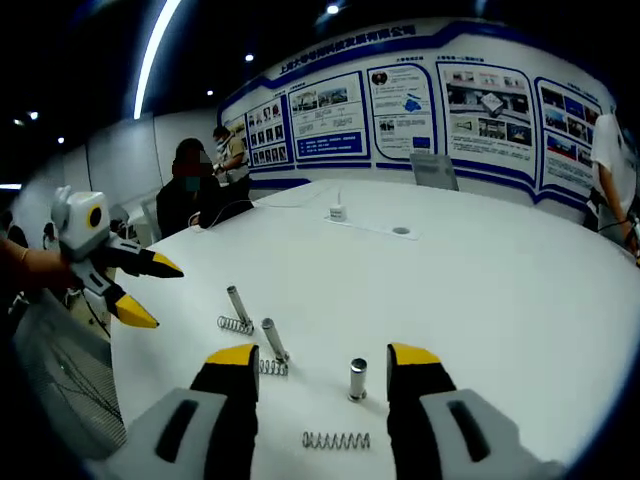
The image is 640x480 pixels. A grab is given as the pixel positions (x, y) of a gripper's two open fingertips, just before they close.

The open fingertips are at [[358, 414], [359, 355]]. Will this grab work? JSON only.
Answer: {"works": true}

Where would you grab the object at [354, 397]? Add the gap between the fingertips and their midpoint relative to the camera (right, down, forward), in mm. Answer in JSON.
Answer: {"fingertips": [[342, 383], [373, 382]], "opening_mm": 25, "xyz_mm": [27, 107, 140]}

